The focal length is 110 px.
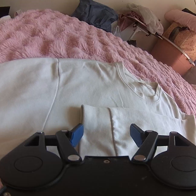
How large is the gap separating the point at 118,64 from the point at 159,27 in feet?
3.769

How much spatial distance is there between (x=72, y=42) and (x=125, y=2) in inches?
53.41

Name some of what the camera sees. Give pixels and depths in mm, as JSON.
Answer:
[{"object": "pink fluffy bedspread", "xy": [43, 37], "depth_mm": 267}, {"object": "white long-sleeved sweatshirt", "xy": [88, 84], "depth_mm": 233}]

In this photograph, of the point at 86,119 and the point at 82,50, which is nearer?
the point at 86,119

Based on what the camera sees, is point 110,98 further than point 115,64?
No

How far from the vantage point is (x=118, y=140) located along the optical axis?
173 millimetres

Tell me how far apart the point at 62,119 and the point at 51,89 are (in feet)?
0.189

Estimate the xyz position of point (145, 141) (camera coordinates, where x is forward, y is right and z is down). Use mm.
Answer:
(77, 36, 34)

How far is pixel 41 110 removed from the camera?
0.150m

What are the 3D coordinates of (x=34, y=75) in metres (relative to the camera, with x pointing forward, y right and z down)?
(0.180, -0.117, -0.041)

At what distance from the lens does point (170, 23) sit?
3.813ft

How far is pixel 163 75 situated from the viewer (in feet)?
1.753

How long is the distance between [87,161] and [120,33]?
1.621 meters

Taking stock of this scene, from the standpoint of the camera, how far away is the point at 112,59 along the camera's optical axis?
35.0cm

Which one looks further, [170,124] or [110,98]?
[170,124]

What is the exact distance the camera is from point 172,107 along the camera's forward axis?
351mm

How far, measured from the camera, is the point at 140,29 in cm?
117.5

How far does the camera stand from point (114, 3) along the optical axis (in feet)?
3.474
